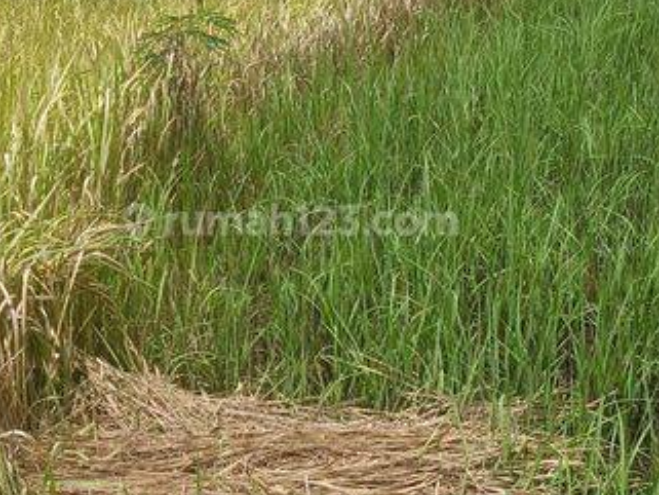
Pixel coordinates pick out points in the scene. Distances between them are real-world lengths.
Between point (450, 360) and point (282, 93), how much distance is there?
1534 mm

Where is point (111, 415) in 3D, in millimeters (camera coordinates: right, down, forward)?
(-377, 291, 2295)

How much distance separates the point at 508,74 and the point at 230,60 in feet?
2.57

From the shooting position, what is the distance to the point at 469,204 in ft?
8.90

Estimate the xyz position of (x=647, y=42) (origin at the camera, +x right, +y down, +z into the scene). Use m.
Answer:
(1.01, -0.65, 4.22)

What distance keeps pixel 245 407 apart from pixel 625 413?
2.13ft

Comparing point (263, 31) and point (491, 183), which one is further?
point (263, 31)

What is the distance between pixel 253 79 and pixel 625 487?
213cm

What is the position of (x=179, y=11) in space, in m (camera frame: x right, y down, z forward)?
(-0.56, -0.87, 4.89)

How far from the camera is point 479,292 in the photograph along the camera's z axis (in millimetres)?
2543

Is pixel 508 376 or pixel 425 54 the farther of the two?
pixel 425 54

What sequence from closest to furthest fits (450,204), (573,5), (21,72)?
(450,204) < (21,72) < (573,5)

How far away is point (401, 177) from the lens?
10.1ft

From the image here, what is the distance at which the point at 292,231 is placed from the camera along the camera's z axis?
287cm

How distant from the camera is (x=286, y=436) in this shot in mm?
2191

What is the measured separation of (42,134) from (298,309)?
28.2 inches

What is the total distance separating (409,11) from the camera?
4757mm

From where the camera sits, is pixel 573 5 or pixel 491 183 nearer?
pixel 491 183

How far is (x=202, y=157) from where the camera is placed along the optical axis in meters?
3.26

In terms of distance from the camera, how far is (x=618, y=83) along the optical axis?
3674 mm

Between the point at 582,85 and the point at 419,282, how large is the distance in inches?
53.9

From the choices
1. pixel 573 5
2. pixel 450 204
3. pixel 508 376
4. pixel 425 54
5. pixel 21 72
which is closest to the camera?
pixel 508 376

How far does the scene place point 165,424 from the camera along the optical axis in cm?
227
